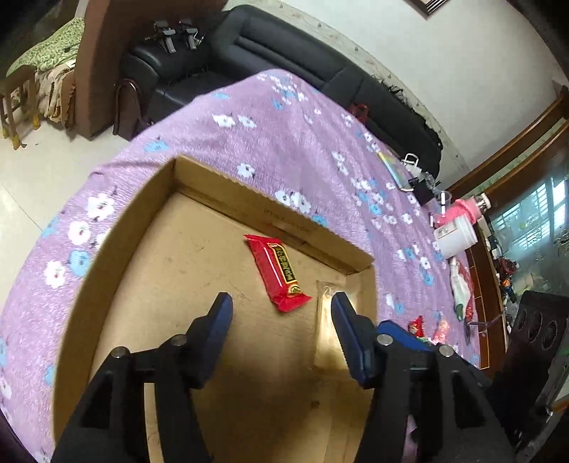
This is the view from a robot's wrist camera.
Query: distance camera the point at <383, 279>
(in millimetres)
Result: 259 mm
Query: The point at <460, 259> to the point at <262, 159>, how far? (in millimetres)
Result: 680 mm
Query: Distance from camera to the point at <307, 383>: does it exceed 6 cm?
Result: yep
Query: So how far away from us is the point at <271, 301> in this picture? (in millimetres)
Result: 168 mm
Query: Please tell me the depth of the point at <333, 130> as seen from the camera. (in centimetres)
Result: 39.8 cm
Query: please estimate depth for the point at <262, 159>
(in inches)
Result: 9.1 in
